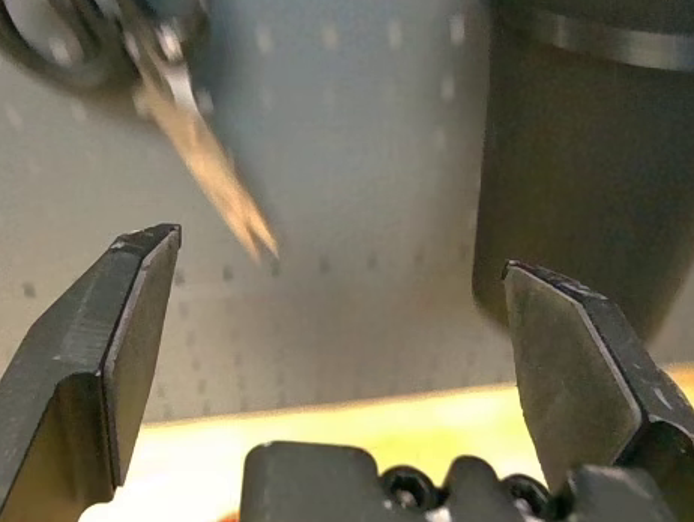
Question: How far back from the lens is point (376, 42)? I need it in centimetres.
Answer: approx. 22.0 centimetres

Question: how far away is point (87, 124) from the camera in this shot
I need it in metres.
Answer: approx. 0.222 metres

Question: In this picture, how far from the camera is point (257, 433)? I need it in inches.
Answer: approx. 15.1 inches

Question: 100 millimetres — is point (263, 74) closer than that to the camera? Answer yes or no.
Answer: no

